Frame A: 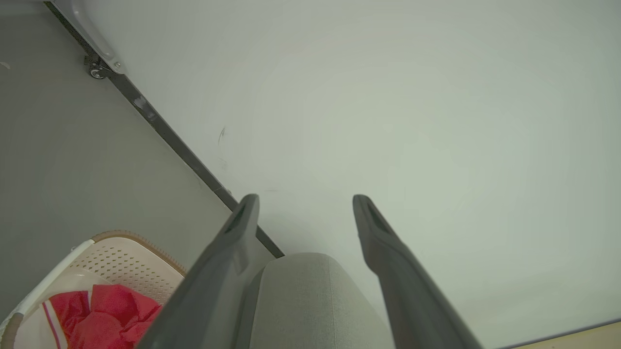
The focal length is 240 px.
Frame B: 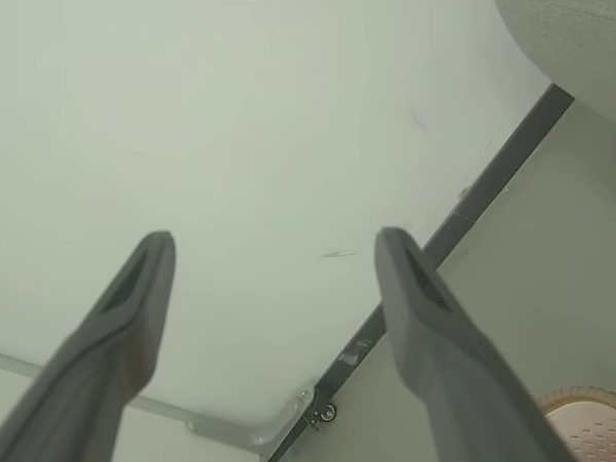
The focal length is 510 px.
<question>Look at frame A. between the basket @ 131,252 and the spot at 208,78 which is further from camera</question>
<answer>spot at 208,78</answer>
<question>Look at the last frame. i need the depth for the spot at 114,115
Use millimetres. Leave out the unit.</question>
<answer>728</answer>
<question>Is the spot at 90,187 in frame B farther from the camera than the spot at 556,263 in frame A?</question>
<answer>nope</answer>
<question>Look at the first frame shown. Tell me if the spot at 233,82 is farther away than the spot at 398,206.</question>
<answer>nope</answer>
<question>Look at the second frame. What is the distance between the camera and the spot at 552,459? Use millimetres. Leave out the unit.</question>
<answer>68</answer>
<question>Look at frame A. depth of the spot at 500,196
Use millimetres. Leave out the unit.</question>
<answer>891</answer>
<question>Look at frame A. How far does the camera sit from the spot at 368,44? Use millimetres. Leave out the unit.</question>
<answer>652</answer>
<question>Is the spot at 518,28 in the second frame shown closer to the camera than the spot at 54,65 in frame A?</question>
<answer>yep</answer>
